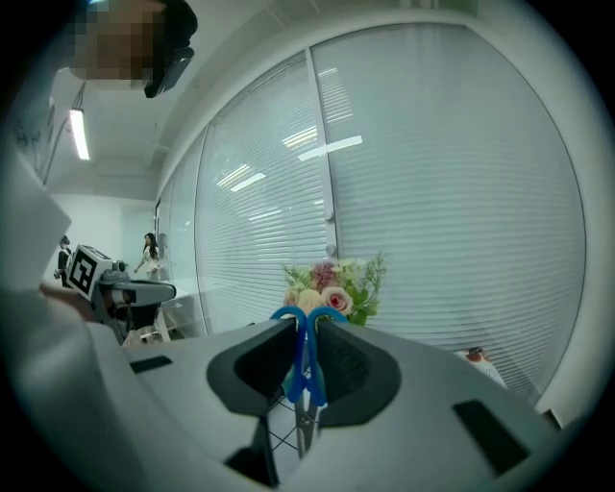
(1) Does the camera see the surface at x=218, y=157 at a greater distance than the surface at x=399, y=331? True or false?
Solution: true
(2) which is nearer, the surface at x=399, y=193 or the surface at x=219, y=251
Use a full sentence.
Solution: Weighing the surface at x=399, y=193 against the surface at x=219, y=251 for camera distance, the nearer is the surface at x=399, y=193.
(3) depth of the surface at x=369, y=307
(Unit: inches) Use a full sentence.
Solution: Relative to the camera, the surface at x=369, y=307 sits at a depth of 8.4 inches.
(4) Any idea how far the surface at x=399, y=193 is from the surface at x=245, y=139, in inches? Reply in plain English.
Solution: Straight-line distance, the surface at x=399, y=193 to the surface at x=245, y=139: 33.8 inches.
(5) Camera-to-surface at x=245, y=139 range, in inches? Use a full sentence.
Solution: Seen from the camera, the surface at x=245, y=139 lies at a depth of 27.5 inches.
(6) Can you tell how far the surface at x=244, y=251 is from the camera, in inches? Use a full sentence.
Solution: From the viewpoint of this photo, the surface at x=244, y=251 is 27.0 inches away.
